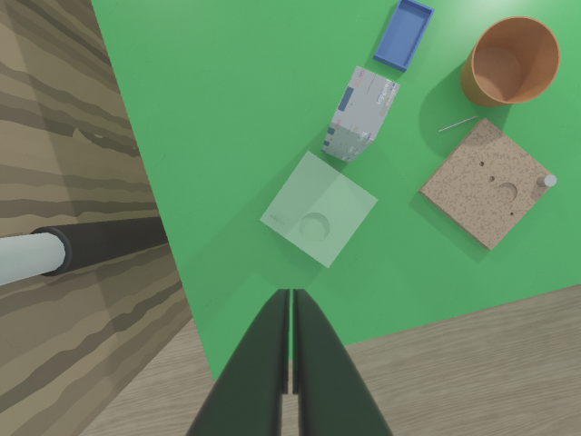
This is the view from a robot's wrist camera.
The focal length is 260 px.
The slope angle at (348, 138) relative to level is 90 degrees.
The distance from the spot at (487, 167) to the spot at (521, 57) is 0.179m.
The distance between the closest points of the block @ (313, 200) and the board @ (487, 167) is 0.075m.
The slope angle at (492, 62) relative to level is 0 degrees.
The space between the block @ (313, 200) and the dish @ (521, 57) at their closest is 0.212m.
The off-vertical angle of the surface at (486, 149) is 90 degrees.
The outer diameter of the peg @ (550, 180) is 0.018m.
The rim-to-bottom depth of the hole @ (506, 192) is 0.004m.
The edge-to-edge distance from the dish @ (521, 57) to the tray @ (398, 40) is 0.076m.
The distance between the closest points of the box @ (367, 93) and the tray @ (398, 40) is 0.104m.
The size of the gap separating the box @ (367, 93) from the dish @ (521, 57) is 0.152m.
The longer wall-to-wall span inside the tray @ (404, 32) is 0.093m.
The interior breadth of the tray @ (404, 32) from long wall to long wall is 0.051m.
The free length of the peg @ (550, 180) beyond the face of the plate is 0.014m.
